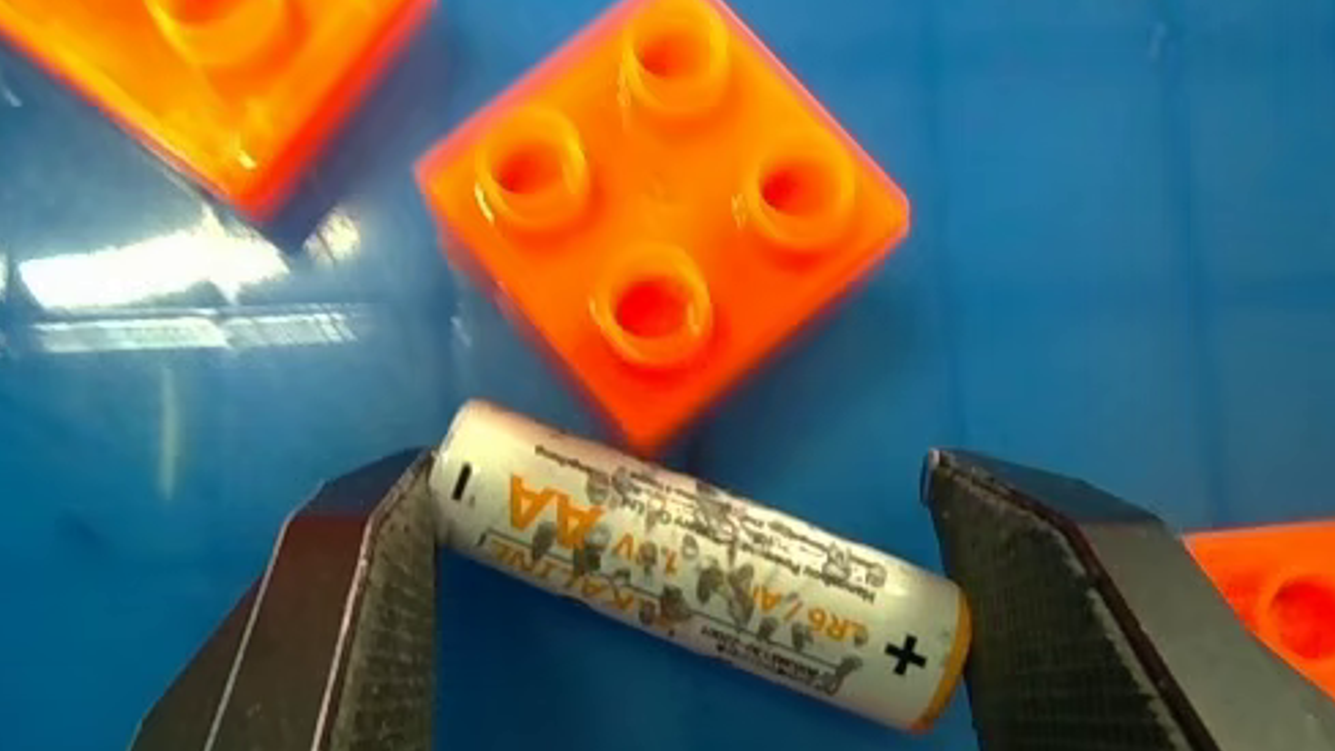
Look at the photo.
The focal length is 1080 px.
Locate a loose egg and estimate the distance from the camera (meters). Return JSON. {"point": null, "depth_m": null}
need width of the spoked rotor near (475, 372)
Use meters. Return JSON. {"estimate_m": null}
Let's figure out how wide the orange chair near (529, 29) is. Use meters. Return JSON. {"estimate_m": null}
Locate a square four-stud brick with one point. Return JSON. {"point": [659, 197]}
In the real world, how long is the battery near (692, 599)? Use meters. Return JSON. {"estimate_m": 0.050}
